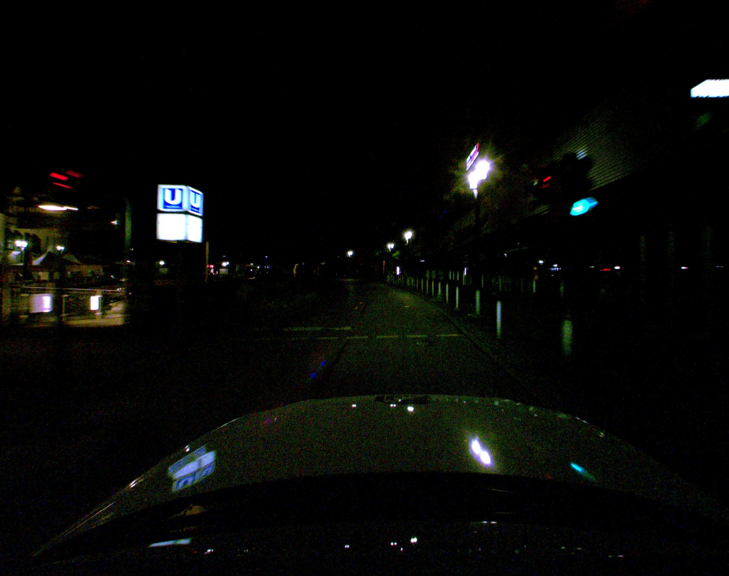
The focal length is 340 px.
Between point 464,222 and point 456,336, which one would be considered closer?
point 456,336

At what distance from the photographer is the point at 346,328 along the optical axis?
917 cm

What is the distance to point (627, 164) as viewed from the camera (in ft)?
19.6

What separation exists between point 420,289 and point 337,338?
16.4 metres

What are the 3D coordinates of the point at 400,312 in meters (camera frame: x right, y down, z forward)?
(1.41, 0.88, 12.24)

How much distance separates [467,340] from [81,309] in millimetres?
14416

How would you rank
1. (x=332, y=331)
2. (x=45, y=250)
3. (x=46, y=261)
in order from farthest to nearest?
1. (x=45, y=250)
2. (x=46, y=261)
3. (x=332, y=331)

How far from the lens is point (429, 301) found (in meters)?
15.3

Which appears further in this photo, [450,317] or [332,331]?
[450,317]

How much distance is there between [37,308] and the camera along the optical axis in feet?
35.2

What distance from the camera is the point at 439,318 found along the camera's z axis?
10447 millimetres

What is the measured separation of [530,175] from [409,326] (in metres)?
5.47

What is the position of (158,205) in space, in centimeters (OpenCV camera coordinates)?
(-533, -216, 946)

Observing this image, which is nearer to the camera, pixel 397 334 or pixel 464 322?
pixel 397 334

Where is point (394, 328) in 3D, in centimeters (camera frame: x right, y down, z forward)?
(87, 106, 904)

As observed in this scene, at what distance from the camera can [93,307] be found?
14243 millimetres

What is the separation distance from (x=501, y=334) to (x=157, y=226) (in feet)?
29.9

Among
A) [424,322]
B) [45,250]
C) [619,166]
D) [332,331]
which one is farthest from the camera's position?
[45,250]

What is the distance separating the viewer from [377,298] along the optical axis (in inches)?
739

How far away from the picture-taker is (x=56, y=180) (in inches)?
200

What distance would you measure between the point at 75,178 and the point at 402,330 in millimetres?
6703

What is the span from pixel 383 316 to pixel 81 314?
11.4m

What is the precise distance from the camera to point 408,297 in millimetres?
19109
